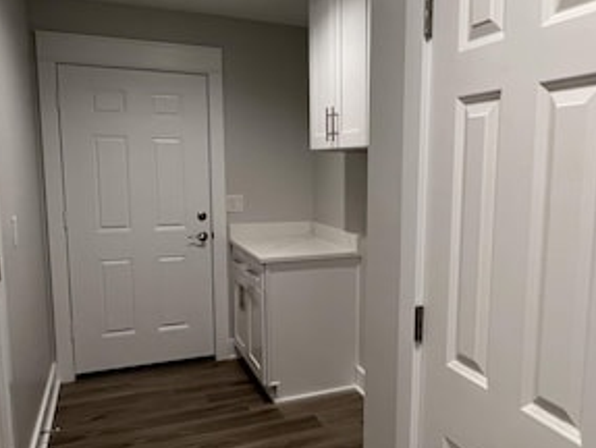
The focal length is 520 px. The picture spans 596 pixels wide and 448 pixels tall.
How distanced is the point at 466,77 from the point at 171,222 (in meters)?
2.90

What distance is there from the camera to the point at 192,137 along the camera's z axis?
3635 mm

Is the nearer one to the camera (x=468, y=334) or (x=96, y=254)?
(x=468, y=334)

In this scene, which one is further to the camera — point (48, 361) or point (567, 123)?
point (48, 361)

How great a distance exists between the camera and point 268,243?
3633 mm

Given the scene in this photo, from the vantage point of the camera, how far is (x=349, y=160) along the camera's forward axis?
328 centimetres

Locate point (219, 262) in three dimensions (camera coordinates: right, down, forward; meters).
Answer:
(-0.51, 0.27, 3.78)

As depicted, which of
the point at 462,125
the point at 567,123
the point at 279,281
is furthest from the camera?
the point at 279,281

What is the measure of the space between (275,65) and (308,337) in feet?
6.35

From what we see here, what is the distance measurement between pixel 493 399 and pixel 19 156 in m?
2.45

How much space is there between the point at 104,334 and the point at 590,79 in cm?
347

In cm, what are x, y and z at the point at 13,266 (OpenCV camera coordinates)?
(-113, 18, 231)

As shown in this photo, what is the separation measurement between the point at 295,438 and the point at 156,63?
2.43 meters

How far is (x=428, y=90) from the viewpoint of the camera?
46.3 inches

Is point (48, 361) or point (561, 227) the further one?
point (48, 361)

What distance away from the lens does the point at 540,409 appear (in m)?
0.89

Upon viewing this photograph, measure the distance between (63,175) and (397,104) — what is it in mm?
2731

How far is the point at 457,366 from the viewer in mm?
1123

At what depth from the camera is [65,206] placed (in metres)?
3.49

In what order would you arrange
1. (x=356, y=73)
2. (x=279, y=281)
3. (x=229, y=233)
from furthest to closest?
(x=229, y=233) → (x=279, y=281) → (x=356, y=73)

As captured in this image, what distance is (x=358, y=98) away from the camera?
2432 millimetres

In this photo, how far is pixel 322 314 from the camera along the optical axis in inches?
125

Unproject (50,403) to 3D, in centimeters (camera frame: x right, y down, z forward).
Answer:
(-134, 101, 313)
